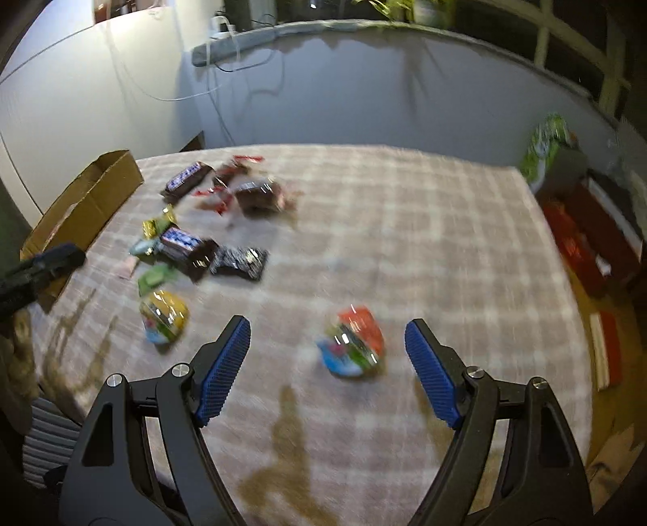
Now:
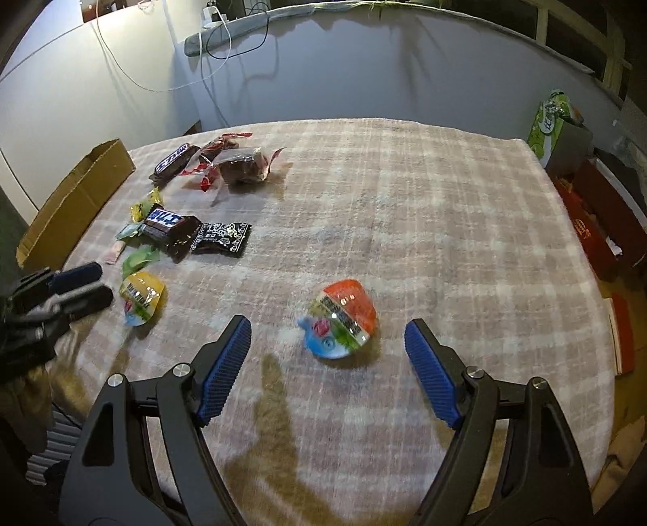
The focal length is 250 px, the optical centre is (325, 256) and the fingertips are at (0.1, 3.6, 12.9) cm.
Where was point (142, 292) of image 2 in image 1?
[164, 310]
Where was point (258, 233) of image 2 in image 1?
[274, 259]
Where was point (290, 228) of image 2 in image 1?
[303, 256]
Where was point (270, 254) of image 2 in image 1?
[287, 281]
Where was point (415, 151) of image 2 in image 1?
[417, 184]
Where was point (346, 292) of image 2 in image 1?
[357, 316]
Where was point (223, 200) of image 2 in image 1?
[238, 224]
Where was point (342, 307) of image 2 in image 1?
[352, 328]
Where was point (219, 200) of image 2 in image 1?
[234, 224]
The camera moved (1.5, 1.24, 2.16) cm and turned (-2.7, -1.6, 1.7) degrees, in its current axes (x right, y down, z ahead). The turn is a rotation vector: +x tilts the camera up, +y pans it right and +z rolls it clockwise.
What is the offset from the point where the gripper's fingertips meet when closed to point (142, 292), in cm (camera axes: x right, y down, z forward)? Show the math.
Match in image 1: (164, 310)
Lens distortion: too large to triangulate
Depth by eye ≈ 14.8 cm
Right of the camera ≈ -13.6 cm
Down from the camera ≈ 2.7 cm
From the fingertips = (right, down, depth) − fingertips = (-13.6, 2.7, 14.8) − (0.1, 3.6, 12.9) = (-13.7, -0.9, 1.9) cm
Is that point where the fingertips would close? no
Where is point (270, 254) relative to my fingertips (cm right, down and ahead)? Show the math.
Match in image 1: (287, 281)
Lens distortion: small
With the camera's turn undone = (287, 281) rotated by (2.7, 1.6, -1.7) degrees = (295, 270)
Disparity in x = 295 − 270 = 25 px
Pixels from centre = 295 − 325 = -30 px
Depth = (focal length × move right − pixels from centre × move ahead) ÷ disparity = (250 × 1.5 − (-30) × 2.16) ÷ 25 = (375 − (-64.8)) ÷ 25 = 439.8 ÷ 25 = 17.6 cm
Right of the camera = (x − centre x) × depth ÷ focal length = (270 − 325) × 17.6 ÷ 250 = -3.9 cm
Down from the camera = (y − centre y) × depth ÷ focal length = (254 − 256) × 17.6 ÷ 250 = -0.1 cm
From the fingertips = (right, down, depth) − fingertips = (-3.9, -0.1, 17.6) − (0.1, 3.6, 12.9) = (-4.0, -3.7, 4.7) cm
Is that point where the fingertips would close? no
